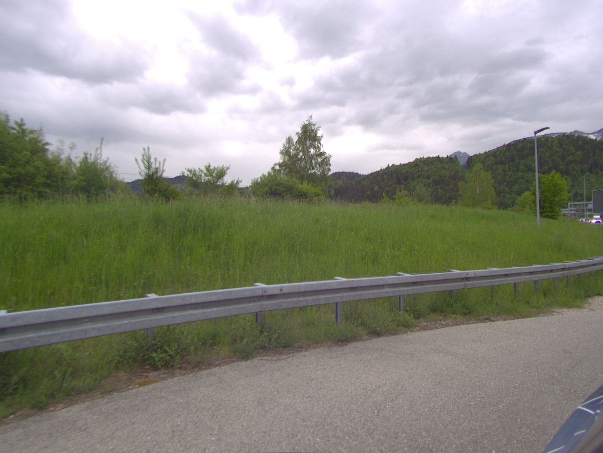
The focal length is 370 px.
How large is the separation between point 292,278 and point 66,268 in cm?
378

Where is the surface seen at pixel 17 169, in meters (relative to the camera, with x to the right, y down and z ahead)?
(-8.14, -1.56, 10.44)

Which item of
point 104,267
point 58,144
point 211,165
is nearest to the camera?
point 104,267

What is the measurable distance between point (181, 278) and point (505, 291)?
6959 mm

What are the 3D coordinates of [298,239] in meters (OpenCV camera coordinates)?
(-0.08, 0.30, 9.02)

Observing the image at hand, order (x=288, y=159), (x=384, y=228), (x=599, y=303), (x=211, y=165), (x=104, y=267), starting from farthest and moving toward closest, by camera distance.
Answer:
(x=288, y=159) > (x=211, y=165) > (x=384, y=228) > (x=599, y=303) > (x=104, y=267)

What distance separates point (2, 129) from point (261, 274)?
9.14m

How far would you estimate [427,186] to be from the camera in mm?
39789

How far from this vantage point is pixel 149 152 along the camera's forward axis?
14.9 m

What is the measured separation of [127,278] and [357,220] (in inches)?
331

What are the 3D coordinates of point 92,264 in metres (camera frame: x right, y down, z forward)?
(-3.50, 0.61, 6.17)

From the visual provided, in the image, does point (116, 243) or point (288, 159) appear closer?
point (116, 243)

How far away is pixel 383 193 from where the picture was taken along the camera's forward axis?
39.9m

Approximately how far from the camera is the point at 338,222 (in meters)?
12.3

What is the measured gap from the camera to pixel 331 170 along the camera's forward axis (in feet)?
141

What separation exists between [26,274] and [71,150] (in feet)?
38.0

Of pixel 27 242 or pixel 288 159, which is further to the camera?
pixel 288 159

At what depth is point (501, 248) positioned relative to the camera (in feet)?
41.8

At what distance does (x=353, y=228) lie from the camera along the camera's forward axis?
11623 mm

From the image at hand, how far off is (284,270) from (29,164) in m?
9.17

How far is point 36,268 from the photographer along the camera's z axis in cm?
569

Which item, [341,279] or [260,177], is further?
[260,177]

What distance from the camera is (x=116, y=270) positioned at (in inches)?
245
